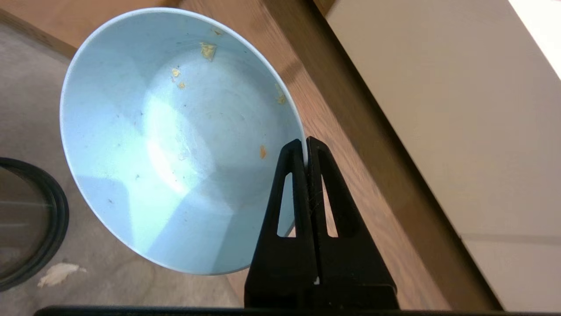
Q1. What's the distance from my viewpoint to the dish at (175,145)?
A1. 180 mm

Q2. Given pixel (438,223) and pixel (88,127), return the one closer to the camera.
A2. pixel (88,127)

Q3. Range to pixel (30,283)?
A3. 475 mm

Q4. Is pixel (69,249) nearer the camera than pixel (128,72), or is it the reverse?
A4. pixel (128,72)

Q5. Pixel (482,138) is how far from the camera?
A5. 485 mm

